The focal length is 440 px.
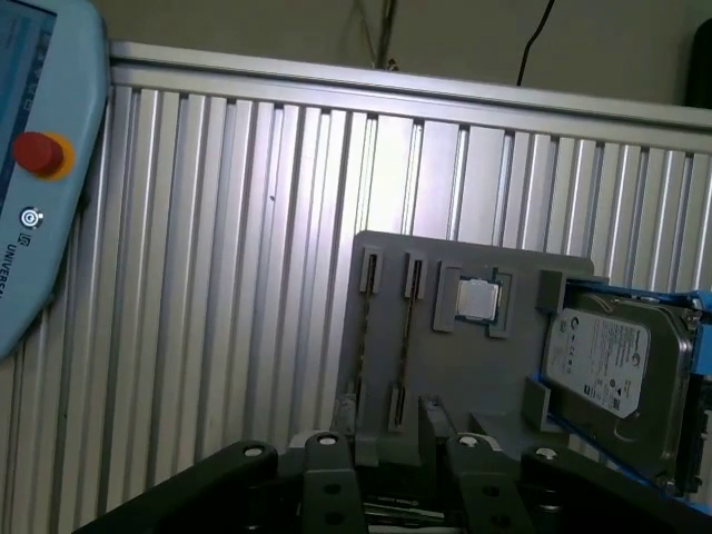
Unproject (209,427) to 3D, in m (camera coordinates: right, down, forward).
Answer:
(-0.127, 0.135, 0.378)

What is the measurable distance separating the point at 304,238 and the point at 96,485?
281 millimetres

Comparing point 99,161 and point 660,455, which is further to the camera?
point 99,161

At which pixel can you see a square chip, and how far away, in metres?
(478, 298), 0.364 metres

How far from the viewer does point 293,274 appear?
37.4cm

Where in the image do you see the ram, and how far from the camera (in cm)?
(403, 346), 36.9 cm

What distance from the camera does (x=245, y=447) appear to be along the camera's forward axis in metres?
0.107

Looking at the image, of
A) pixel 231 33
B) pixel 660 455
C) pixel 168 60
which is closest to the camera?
pixel 660 455

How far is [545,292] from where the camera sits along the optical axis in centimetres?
35.9

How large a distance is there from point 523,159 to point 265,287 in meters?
0.246

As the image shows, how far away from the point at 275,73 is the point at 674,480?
385 millimetres

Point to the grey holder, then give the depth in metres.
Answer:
[467,368], 0.375 metres

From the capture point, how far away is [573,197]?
14.90 inches

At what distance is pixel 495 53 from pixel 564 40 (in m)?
0.198

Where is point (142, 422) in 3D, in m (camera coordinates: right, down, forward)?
(-0.185, 0.129, 0.376)

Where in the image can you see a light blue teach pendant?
(33,167)

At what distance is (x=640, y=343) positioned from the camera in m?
0.260

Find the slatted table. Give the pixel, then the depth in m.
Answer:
(224, 279), 0.374 m

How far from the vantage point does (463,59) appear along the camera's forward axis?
3.687 feet

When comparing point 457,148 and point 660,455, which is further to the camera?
point 457,148

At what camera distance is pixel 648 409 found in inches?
9.78

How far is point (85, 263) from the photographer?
14.56 inches
